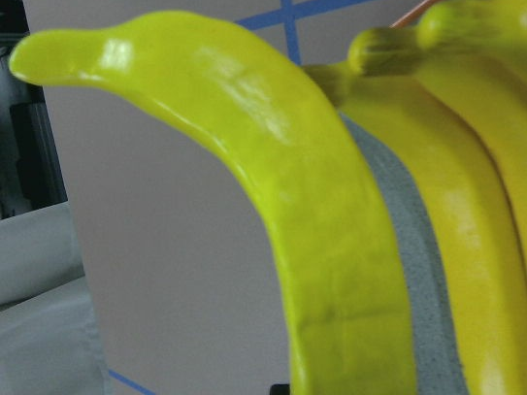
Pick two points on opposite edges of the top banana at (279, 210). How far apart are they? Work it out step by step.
Physical size: about 11.8 cm
Edges: (118, 26), (414, 364)
Apparent size = sqrt((414 - 118)^2 + (364 - 26)^2) = 449 px
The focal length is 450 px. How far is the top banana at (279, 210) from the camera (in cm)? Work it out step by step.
Depth = focal length * physical size / apparent size = 450 * 11.8 / 449 = 11.8 cm
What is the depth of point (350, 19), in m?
0.287
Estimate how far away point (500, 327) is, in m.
0.197
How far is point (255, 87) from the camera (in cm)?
11.7
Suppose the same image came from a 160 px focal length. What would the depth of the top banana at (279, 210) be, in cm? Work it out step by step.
Depth = focal length * physical size / apparent size = 160 * 11.8 / 449 = 4.2 cm
